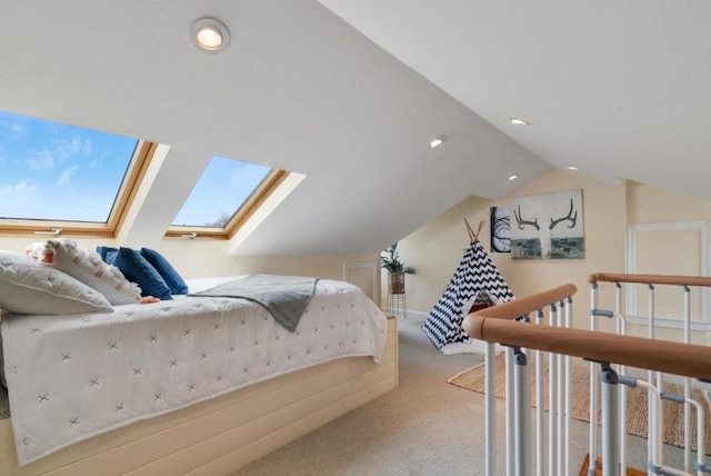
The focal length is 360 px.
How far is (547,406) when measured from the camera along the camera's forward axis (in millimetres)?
2527

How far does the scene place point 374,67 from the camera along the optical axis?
79.6 inches

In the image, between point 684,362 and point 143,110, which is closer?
point 684,362

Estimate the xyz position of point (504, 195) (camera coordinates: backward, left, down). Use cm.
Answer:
(-463, -194, -56)

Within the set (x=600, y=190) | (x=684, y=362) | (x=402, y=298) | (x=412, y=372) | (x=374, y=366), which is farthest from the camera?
(x=402, y=298)

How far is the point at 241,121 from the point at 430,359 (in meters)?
2.91

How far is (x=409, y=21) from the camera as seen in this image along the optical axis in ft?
4.11

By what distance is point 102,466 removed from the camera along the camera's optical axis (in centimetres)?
142

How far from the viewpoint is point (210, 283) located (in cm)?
280

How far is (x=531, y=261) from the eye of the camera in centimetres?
448

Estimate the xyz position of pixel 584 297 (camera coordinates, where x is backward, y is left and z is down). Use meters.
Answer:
(-4.15, -2.67, 0.69)

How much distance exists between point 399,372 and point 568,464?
6.96ft

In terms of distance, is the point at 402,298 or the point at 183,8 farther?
the point at 402,298

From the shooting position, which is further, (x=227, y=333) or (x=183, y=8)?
(x=227, y=333)

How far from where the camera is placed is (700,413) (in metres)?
1.24

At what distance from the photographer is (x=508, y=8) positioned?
975 mm

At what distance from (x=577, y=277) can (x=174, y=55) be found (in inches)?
174

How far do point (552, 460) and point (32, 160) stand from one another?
9.86ft

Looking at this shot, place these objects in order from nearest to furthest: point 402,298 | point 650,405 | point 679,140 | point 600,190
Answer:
point 650,405
point 679,140
point 600,190
point 402,298

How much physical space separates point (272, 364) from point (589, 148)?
241 cm

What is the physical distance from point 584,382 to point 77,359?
357 cm

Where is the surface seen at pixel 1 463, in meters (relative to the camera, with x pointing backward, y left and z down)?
(-1.21, 1.20, 0.76)

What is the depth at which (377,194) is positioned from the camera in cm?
350
